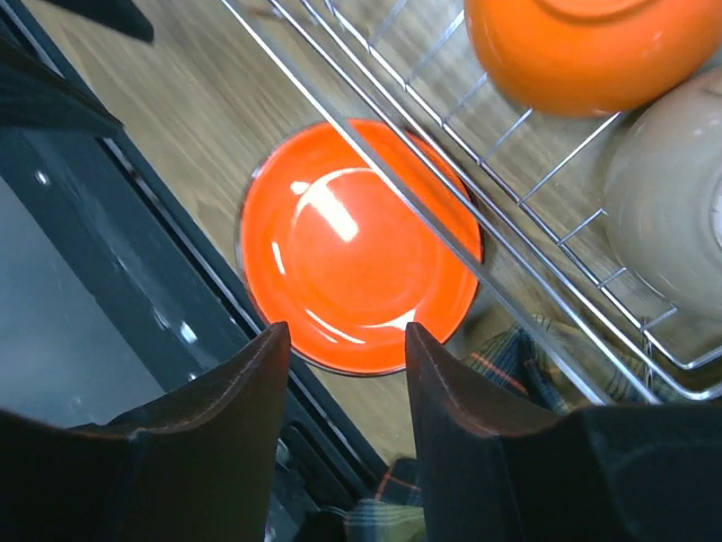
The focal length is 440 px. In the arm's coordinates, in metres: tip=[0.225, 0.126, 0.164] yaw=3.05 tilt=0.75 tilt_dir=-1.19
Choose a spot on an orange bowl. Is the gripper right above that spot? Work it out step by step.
Orange bowl: at (565, 57)
Where the gripper would land: (434, 264)
Offset right in the picture ≈ 0.062 m
Offset up in the picture ≈ 0.096 m
Picture right, in the arm's axes = (cos(yaw), sin(yaw)) = (cos(3.05), sin(3.05)) = (-0.996, 0.091)
Picture up, in the arm's axes = (-sin(yaw), cos(yaw)) = (-0.091, -0.996)
Move = offset right * picture right + offset up * picture up = 0.062 * (-0.996, 0.091) + 0.096 * (-0.091, -0.996) = (-0.070, -0.090) m
Target = tip + move = (0.225, 0.126) + (-0.070, -0.090) = (0.155, 0.036) m
Length of the move = sqrt((-0.070)^2 + (-0.090)^2) = 0.114 m
Lined up (within 0.02 m)? 0.114 >= 0.02, so no
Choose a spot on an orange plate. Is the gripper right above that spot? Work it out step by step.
Orange plate: at (342, 264)
Where the gripper would land: (434, 264)
Offset right in the picture ≈ -0.060 m
Offset up in the picture ≈ -0.004 m
Picture right, in the arm's axes = (cos(yaw), sin(yaw)) = (cos(3.05), sin(3.05)) = (-0.996, 0.091)
Picture up, in the arm's axes = (-sin(yaw), cos(yaw)) = (-0.091, -0.996)
Move = offset right * picture right + offset up * picture up = -0.060 * (-0.996, 0.091) + (-0.004) * (-0.091, -0.996) = (0.060, -0.001) m
Target = tip + move = (0.225, 0.126) + (0.060, -0.001) = (0.285, 0.125) m
Length of the move = sqrt(0.060^2 + (-0.001)^2) = 0.060 m
Lined up (within 0.02 m)? 0.060 >= 0.02, so no
